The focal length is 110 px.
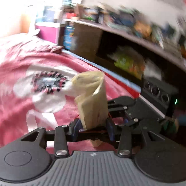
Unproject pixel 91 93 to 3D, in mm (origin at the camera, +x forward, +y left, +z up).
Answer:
(114, 2, 0)

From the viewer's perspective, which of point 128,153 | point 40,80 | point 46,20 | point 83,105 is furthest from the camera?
point 46,20

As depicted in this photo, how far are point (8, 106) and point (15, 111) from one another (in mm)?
35

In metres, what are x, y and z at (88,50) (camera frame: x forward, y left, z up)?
(1.040, 0.045, 0.440)

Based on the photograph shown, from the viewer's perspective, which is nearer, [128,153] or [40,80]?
[128,153]

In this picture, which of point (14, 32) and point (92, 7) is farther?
point (14, 32)

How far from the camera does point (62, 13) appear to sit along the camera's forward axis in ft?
4.310

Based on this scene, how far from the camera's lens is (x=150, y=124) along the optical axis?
16.8 cm

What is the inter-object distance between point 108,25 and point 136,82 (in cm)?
75.0

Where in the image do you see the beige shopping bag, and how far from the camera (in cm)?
[92,102], 11.7 cm

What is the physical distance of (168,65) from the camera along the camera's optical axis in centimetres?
70.3

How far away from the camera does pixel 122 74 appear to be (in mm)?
941

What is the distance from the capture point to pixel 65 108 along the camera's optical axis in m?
0.262

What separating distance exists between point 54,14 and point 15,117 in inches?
76.34

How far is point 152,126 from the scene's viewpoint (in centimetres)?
16.4

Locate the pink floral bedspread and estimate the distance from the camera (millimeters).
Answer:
(8, 85), 265 millimeters

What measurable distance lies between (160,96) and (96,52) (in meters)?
0.901

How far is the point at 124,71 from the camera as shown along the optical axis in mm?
915

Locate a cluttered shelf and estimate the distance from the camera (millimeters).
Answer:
(137, 35), 934 millimeters

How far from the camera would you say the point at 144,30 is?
96.7cm
